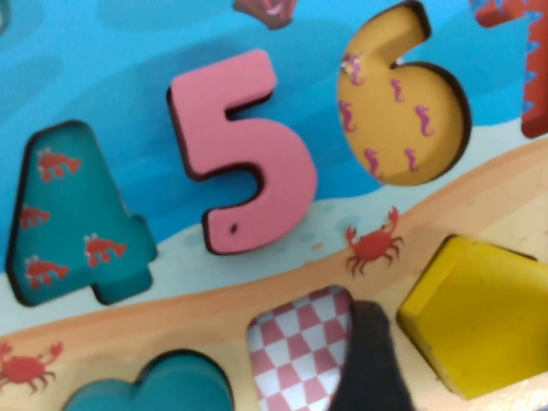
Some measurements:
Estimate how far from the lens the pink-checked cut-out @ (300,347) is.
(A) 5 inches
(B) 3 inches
A
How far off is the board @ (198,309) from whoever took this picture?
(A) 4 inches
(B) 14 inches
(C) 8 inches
A
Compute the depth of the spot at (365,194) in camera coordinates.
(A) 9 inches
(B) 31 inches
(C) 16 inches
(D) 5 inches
D
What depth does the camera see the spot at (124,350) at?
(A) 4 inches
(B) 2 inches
A
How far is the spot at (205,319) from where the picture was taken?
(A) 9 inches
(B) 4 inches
B
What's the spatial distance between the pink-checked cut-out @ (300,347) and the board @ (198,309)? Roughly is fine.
1 inch
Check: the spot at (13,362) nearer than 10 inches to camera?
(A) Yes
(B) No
A
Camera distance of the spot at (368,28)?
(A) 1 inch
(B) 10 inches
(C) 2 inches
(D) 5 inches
D
